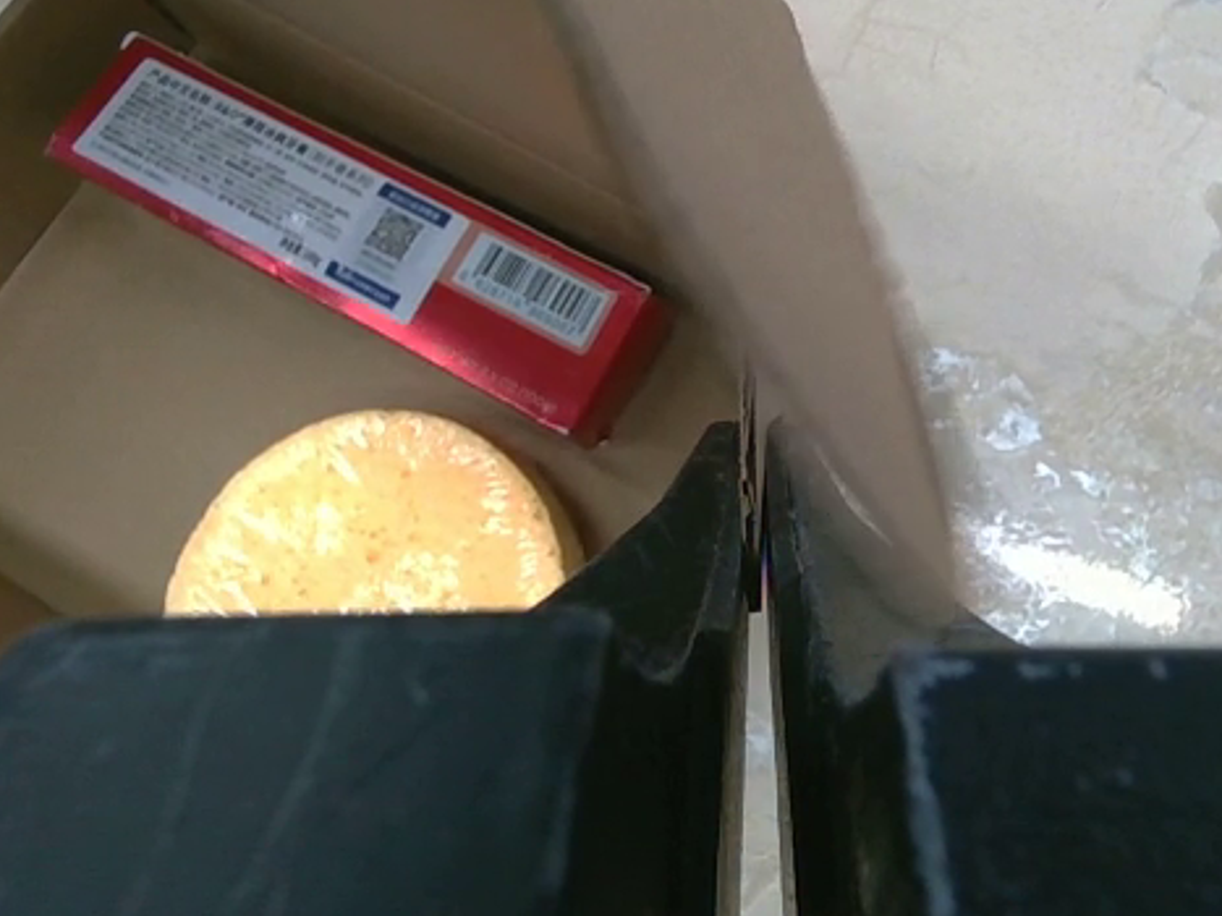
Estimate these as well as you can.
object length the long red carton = 188 millimeters
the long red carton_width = 46 millimeters
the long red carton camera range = 289 millimeters
